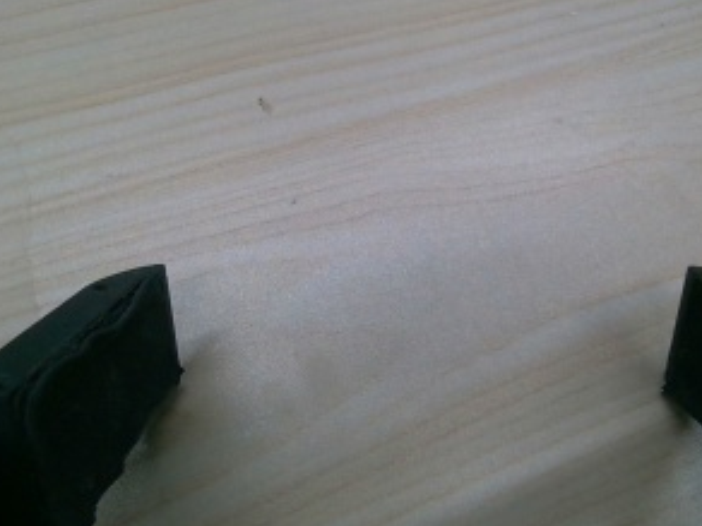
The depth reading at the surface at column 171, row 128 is 0.13 m.
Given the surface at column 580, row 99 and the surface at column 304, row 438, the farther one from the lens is the surface at column 580, row 99.
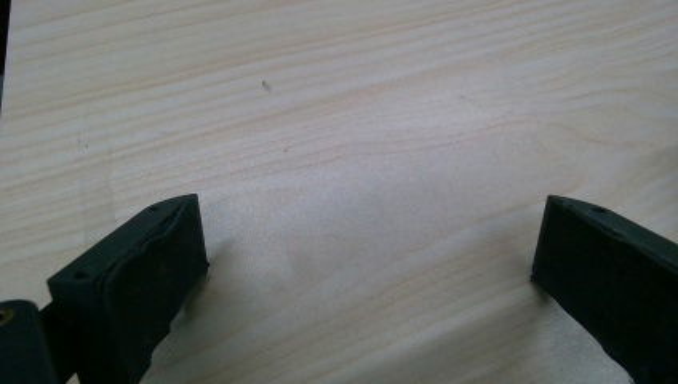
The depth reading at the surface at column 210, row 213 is 0.11 m.
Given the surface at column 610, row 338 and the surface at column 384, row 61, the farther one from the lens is the surface at column 384, row 61.
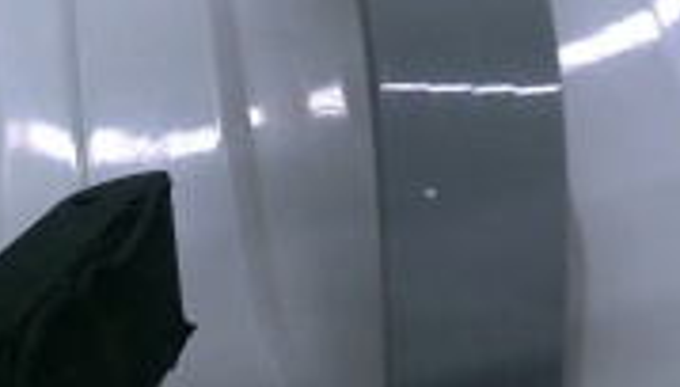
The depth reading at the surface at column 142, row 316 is 0.08 m.
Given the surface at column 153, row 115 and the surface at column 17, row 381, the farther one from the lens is the surface at column 153, row 115.
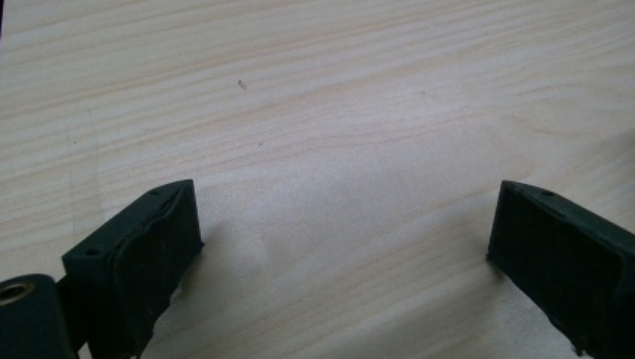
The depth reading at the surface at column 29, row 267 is 0.10 m.
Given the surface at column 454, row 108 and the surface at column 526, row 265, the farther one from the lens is the surface at column 454, row 108.
